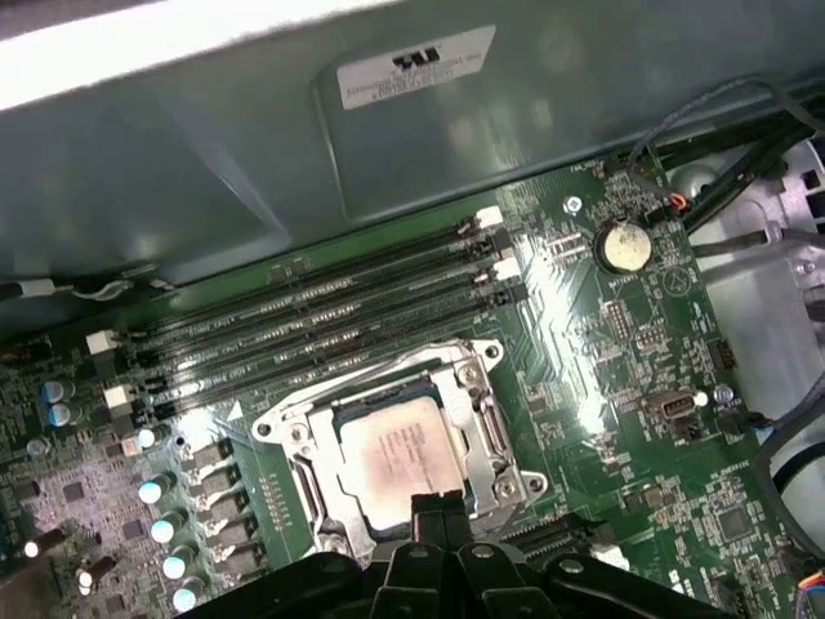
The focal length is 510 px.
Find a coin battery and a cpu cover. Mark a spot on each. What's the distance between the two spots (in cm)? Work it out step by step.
Coin battery: pixel (625, 245), depth ≈ 20.6 cm
Cpu cover: pixel (489, 432), depth ≈ 19.9 cm
Difference in the image plane ≈ 9.3 cm
Depth difference = 20.6 - 19.9 = 0.7 cm
Straight-line distance = sqrt(difference in the image plane^2 + depth difference^2) = sqrt(9.3^2 + 0.7^2) = 9.3 cm
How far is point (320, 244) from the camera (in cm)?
20.4
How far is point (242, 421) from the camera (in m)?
0.20
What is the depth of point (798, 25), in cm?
14.6
